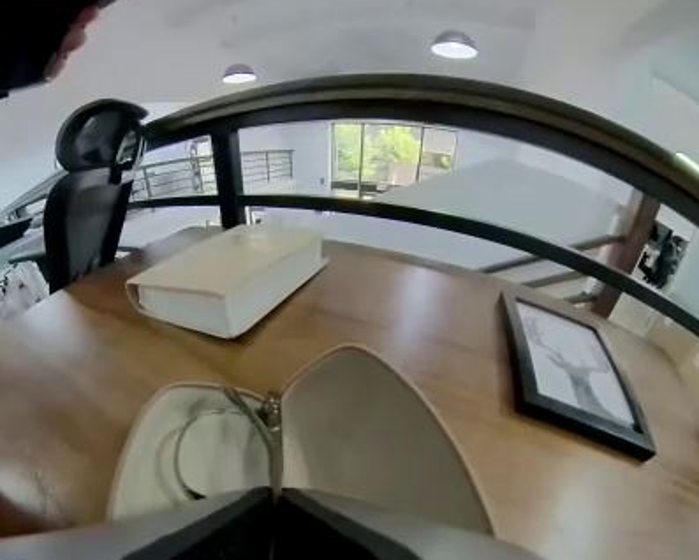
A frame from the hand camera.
Operator: What's the camera's distance to pixel (502,305)? I need it in centimeters. A rough figure will do. Leave out the unit.
Robot: 34
Operator: So how far away from us is pixel (506,196) in this picture? I need it in centimeters. A rough figure will do. Leave out the unit.
Robot: 166
Operator: What's the length of the vector from pixel (296,287) to pixel (506,196)? I need it in centimeters. A rough figure will do. Leave out the unit.
Robot: 180
Operator: What depth would a depth sensor at the camera report for pixel (432,206)? I need it in centimeters. A rough figure will do. Leave out the unit.
Robot: 184
Operator: Checking: how far is pixel (113,444) from pixel (242,284)? I need it in centimeters. A rough figure will do. Leave out the unit.
Robot: 16
